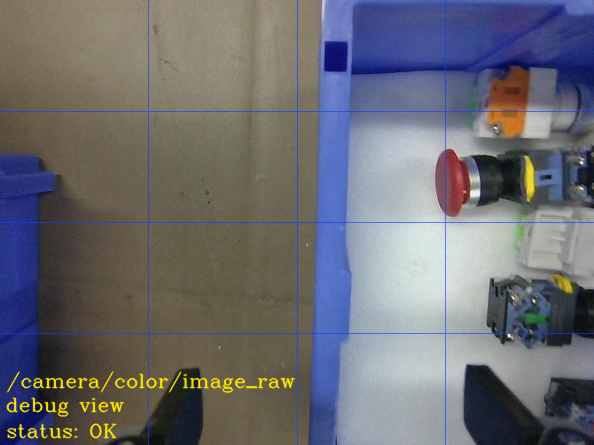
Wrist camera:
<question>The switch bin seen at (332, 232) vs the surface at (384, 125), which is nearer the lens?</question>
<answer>The switch bin seen at (332, 232)</answer>
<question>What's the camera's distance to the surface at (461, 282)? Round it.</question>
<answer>About 26 cm</answer>
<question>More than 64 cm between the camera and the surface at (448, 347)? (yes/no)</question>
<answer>No</answer>
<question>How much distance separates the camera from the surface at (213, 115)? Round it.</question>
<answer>About 27 cm</answer>
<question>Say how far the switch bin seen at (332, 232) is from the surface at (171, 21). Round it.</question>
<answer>About 19 cm</answer>
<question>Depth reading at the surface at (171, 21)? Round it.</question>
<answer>About 26 cm</answer>
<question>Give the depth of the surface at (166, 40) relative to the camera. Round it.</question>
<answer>About 27 cm</answer>
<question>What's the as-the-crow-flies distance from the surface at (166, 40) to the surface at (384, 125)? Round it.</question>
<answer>About 15 cm</answer>
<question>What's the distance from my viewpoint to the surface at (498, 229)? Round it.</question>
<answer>About 26 cm</answer>
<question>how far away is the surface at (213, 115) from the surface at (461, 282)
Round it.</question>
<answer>About 19 cm</answer>
